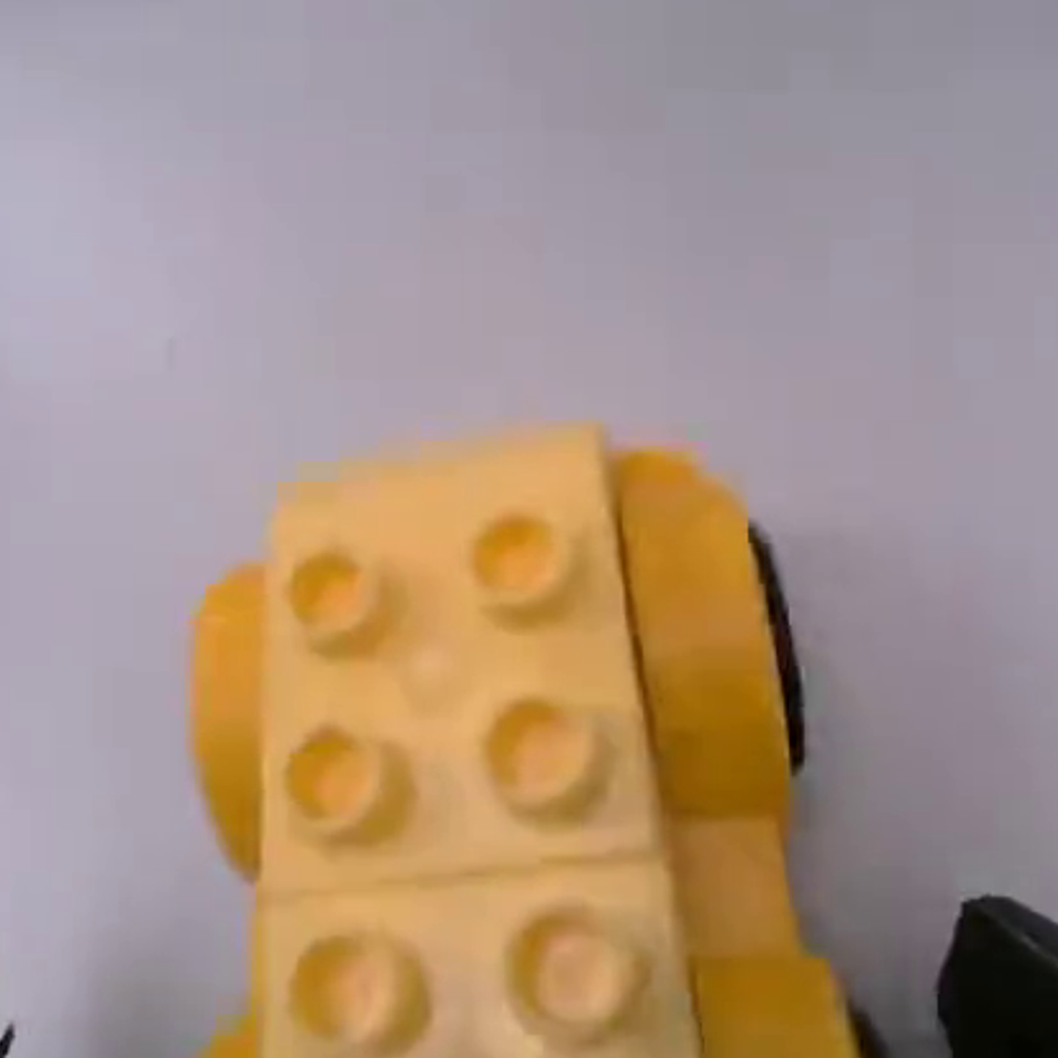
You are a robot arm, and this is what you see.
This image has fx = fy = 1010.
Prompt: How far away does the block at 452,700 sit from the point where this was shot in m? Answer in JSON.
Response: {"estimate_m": 0.083}

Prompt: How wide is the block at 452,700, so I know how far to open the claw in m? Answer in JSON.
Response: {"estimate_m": 0.032}

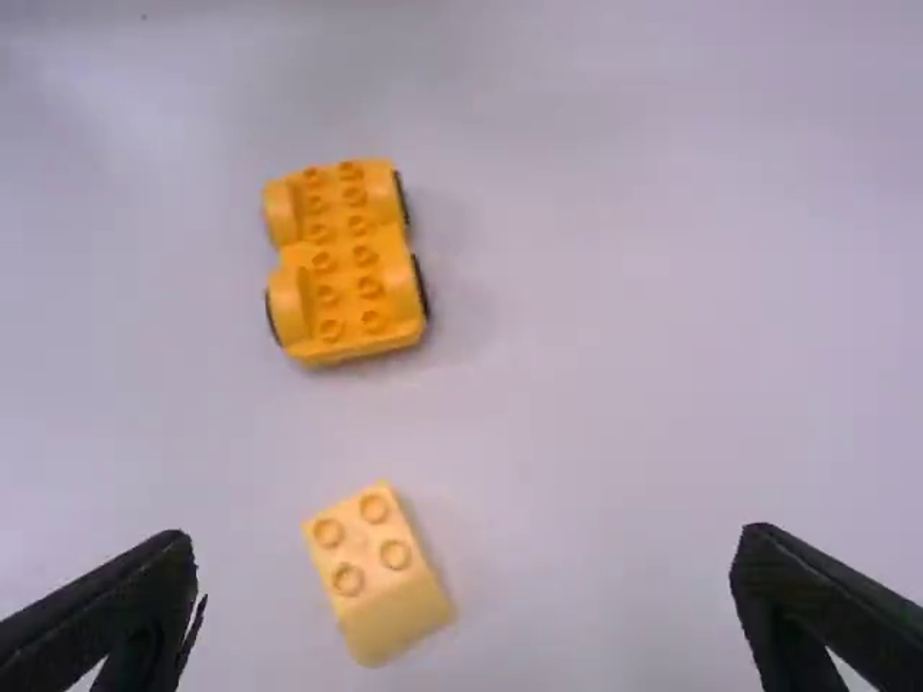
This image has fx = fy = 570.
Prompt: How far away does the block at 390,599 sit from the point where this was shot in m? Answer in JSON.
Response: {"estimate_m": 0.175}

